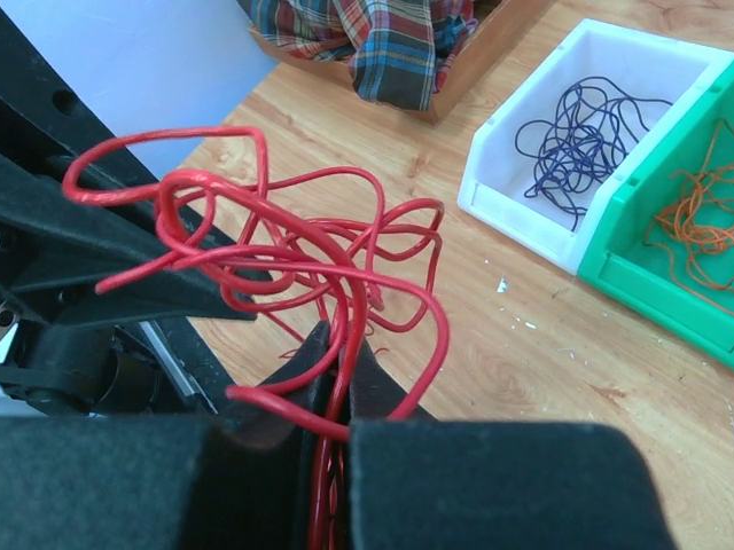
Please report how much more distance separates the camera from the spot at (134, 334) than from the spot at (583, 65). 4.9 inches
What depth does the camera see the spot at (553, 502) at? 1.2 inches
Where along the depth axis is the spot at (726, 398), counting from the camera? 12.6 inches
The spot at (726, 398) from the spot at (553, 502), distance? 14.6 inches
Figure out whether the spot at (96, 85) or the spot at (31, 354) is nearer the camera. the spot at (31, 354)
